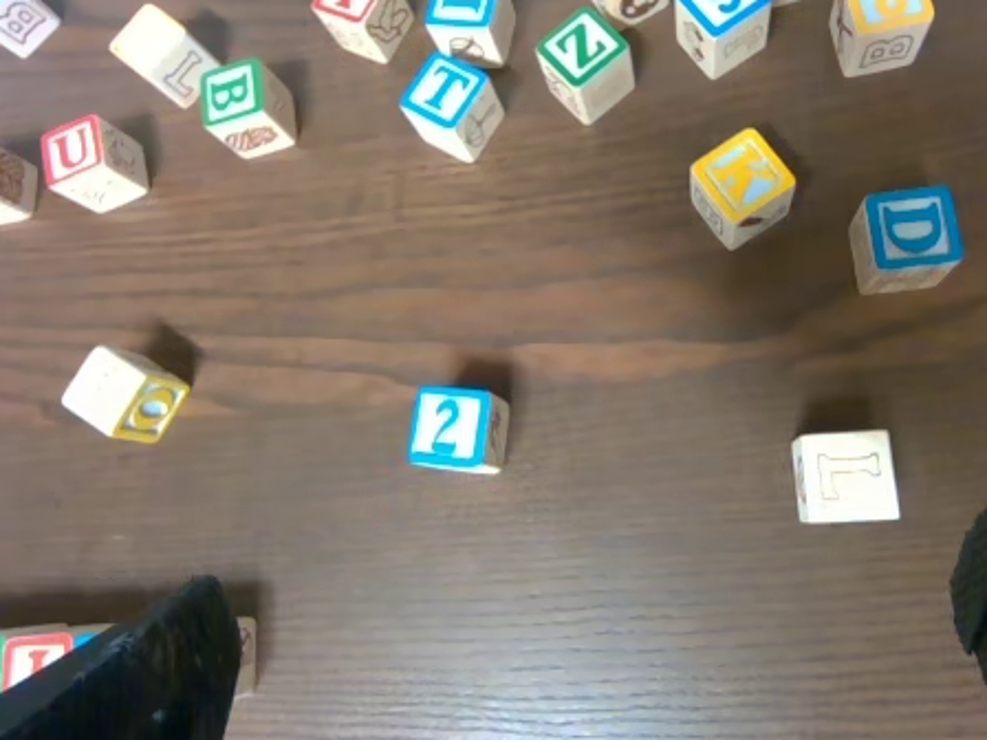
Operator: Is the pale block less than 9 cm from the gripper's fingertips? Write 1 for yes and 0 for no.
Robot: 0
